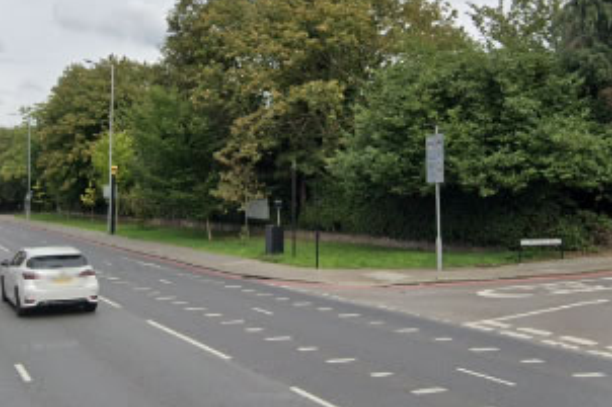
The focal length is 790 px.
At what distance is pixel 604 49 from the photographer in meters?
26.0

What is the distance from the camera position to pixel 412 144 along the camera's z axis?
2672 cm

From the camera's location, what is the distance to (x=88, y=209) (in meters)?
81.4

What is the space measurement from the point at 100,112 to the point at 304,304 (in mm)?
51804

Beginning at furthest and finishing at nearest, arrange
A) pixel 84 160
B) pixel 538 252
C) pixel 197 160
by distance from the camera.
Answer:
pixel 84 160 → pixel 197 160 → pixel 538 252

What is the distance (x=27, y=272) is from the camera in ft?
53.5

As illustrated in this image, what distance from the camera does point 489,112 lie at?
1015 inches

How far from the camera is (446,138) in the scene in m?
25.8

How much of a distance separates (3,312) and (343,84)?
21.3 meters

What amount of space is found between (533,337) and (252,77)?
24086 millimetres

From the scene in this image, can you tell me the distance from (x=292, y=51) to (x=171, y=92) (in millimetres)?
11907

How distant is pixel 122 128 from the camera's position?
6609cm

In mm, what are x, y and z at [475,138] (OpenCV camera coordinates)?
(5506, -2113, 25437)

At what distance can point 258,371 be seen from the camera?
10.7 m

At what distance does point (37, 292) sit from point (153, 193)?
2778 cm

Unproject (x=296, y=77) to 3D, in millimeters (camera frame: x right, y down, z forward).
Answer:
(-407, -5709, 35731)

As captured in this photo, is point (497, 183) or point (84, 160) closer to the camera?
point (497, 183)

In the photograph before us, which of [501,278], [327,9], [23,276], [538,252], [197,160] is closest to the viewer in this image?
[23,276]

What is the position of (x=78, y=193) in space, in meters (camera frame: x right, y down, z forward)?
(-20.82, -1.06, 74.60)

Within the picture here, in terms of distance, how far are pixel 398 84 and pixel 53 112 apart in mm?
49213

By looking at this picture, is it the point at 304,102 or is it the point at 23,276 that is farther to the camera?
the point at 304,102

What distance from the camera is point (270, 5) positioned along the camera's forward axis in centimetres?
3544

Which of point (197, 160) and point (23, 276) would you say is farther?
point (197, 160)
